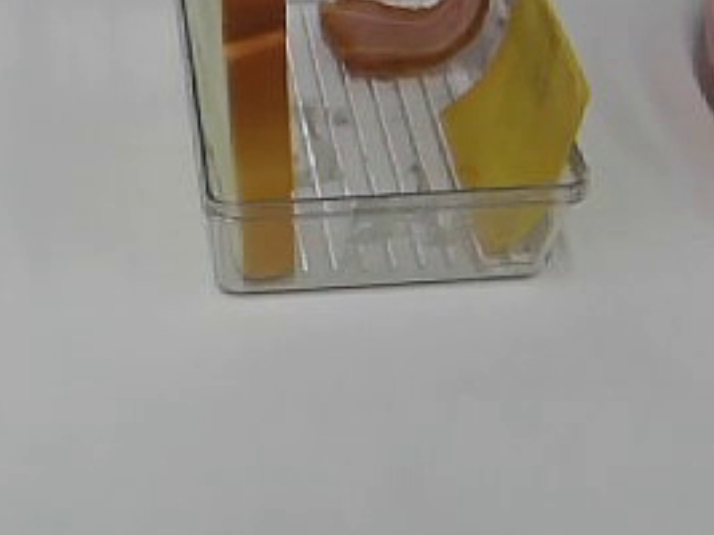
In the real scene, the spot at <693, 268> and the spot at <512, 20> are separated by 11.7 centimeters, point to point.
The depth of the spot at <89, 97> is 54.9 centimeters.
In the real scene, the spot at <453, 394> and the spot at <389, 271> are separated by 5.6 centimeters, point to point.
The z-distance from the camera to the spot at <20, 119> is 53.6 centimeters.
